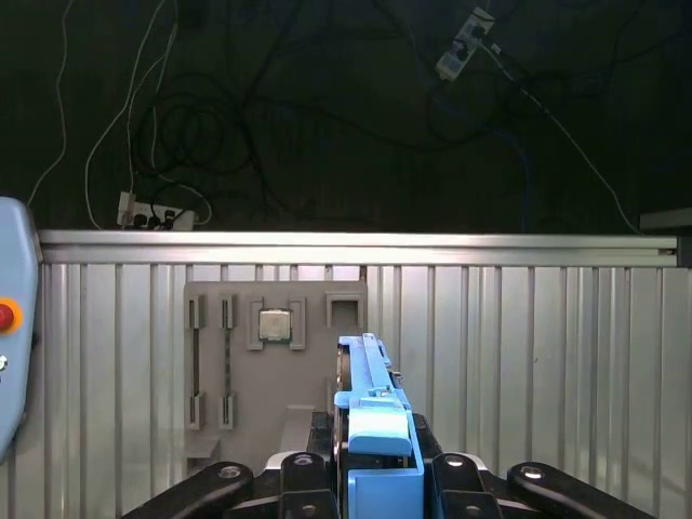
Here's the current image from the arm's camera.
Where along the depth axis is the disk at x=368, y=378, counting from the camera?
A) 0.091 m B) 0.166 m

B

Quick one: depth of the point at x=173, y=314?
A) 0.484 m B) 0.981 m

A

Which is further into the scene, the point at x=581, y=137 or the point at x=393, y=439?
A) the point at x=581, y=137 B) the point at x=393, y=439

A

